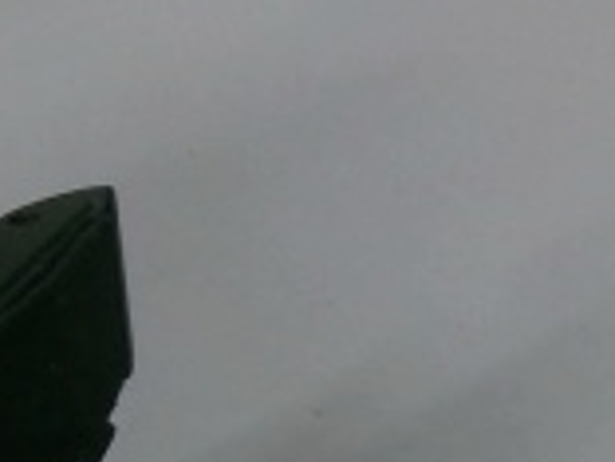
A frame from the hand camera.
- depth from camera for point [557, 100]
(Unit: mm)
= 175
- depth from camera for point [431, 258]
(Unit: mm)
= 154
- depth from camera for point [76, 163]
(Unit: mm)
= 168
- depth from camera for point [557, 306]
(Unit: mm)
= 148
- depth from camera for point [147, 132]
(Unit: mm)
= 172
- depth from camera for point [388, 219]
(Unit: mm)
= 159
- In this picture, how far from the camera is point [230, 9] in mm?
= 192
